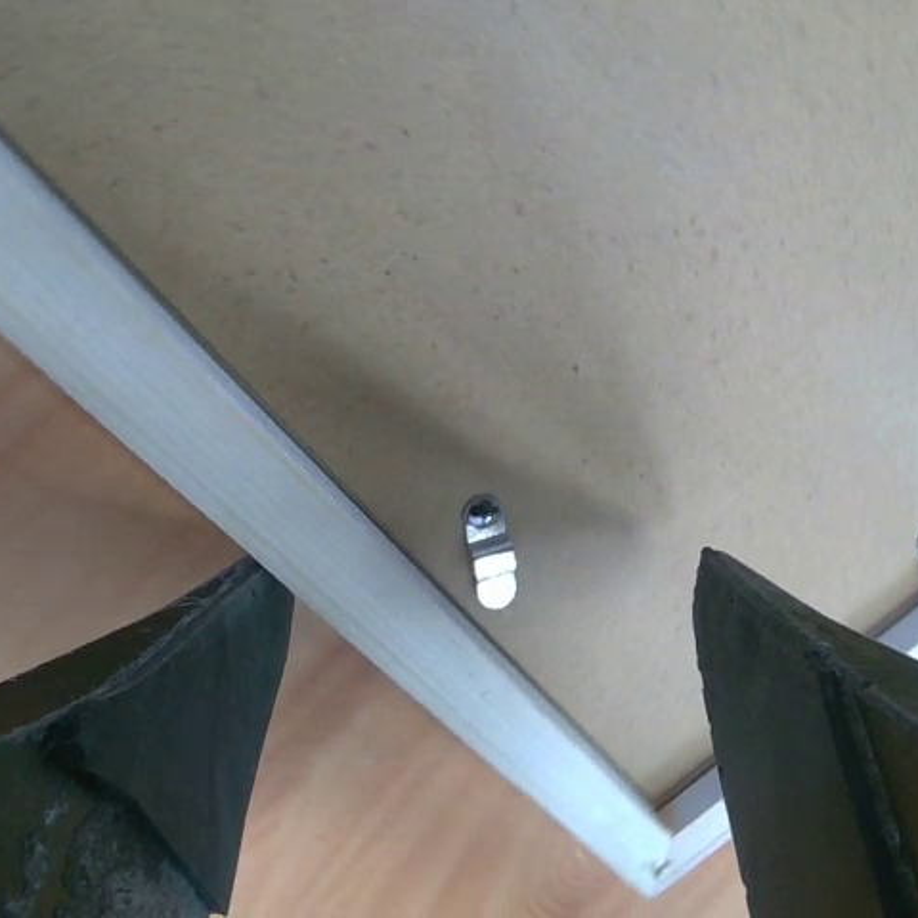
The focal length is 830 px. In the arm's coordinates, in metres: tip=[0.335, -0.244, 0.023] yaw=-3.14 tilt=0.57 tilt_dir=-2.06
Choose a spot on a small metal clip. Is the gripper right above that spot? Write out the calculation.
Small metal clip: pixel (492, 553)
Spot straight below the gripper: (474, 536)
Gap right in the picture ~ 0.004 m
Gap up in the picture ~ -0.004 m
Picture right, in the arm's axes = (cos(yaw), sin(yaw)) = (cos(-3.14), sin(-3.14)) = (-1.000, -0.002)
Picture up, in the arm's axes = (-sin(yaw), cos(yaw)) = (0.002, -1.000)
Move = gap right * picture right + gap up * picture up = 0.004 * (-1.000, -0.002) + (-0.004) * (0.002, -1.000) = (-0.004, 0.004) m
Target = tip + move = (0.335, -0.244) + (-0.004, 0.004) = (0.331, -0.240) m
Length of the move = sqrt((-0.004)**2 + 0.004**2) = 0.006 m
Lined up (within 0.02 m)? 0.006 < 0.02, so yes
